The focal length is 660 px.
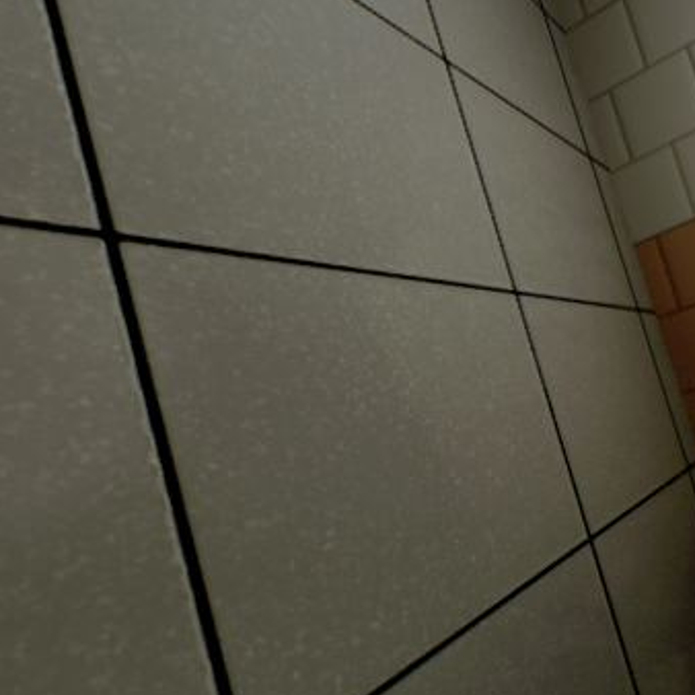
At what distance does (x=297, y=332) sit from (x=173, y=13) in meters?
0.38

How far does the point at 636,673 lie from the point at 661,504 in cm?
50

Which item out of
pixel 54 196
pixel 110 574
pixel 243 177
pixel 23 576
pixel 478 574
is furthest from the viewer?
pixel 478 574

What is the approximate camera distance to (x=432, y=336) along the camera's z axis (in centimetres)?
98

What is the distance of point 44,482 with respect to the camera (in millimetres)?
515

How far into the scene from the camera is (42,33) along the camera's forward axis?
2.18 ft

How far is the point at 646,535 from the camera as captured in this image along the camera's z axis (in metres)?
1.36

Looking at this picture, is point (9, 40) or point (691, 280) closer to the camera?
point (9, 40)

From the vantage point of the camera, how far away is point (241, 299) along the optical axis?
723 mm

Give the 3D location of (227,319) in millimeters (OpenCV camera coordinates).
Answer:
(-116, -24, 699)

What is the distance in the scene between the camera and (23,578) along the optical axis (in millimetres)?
480

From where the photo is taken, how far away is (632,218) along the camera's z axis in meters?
2.05

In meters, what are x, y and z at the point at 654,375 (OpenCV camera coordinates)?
(0.89, 0.08, 1.79)

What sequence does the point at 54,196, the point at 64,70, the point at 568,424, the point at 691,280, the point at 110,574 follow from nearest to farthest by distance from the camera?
the point at 110,574 → the point at 54,196 → the point at 64,70 → the point at 568,424 → the point at 691,280

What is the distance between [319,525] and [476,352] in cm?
47

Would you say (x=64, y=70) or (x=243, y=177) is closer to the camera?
(x=64, y=70)

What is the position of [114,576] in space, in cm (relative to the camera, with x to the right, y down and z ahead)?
(-18, 18, 52)

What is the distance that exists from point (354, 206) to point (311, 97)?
156 millimetres

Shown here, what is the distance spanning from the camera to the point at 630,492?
137 cm

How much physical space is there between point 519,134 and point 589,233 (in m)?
0.36

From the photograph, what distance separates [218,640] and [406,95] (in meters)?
0.94

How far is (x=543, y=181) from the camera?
1576 millimetres

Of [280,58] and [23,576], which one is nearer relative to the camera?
[23,576]
